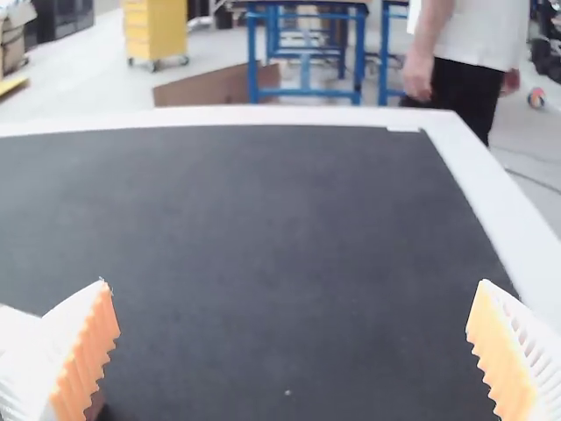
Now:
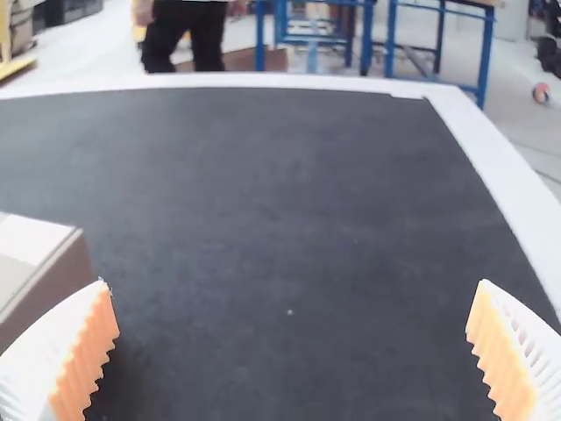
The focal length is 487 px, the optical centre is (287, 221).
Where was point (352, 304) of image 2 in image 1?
[353, 380]
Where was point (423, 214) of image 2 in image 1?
[423, 272]
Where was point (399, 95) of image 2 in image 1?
[395, 128]
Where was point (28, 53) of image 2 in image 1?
[20, 71]
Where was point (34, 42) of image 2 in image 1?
[26, 59]
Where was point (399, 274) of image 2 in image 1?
[398, 344]
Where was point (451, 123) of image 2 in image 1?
[450, 158]
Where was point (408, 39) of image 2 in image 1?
[401, 48]
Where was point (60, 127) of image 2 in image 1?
[54, 175]
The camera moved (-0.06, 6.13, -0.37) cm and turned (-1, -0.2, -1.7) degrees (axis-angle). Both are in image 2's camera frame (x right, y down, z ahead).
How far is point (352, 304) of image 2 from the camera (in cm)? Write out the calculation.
In image 1: (353, 380)
Lens distortion: too large to triangulate
Depth: about 39.6 cm
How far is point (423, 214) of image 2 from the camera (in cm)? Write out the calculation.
In image 1: (423, 272)
Lens distortion: too large to triangulate
Depth: about 52.8 cm
